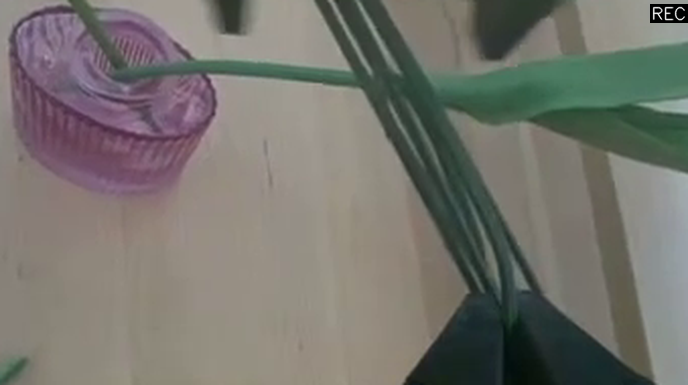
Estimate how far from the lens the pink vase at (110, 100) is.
22.6 centimeters
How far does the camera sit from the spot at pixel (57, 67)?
22.2 centimeters
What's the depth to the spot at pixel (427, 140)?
11.0 centimeters
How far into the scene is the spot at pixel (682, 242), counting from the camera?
21.0 centimeters
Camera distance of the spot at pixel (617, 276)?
20.3 centimeters
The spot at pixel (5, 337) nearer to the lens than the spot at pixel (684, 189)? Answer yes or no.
no
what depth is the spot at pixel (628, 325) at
19.9 centimeters
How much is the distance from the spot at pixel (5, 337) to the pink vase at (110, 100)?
10.0 centimeters
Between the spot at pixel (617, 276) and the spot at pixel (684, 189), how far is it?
4.4 centimeters
